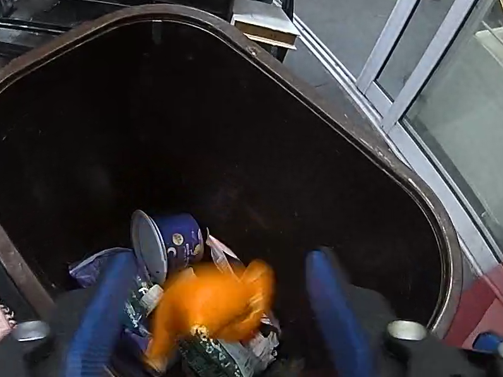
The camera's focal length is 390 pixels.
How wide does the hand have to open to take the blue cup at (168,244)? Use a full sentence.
The blue cup at (168,244) is roughly 7.9 centimeters across.
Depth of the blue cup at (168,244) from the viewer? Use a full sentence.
The depth of the blue cup at (168,244) is 40.3 centimeters.
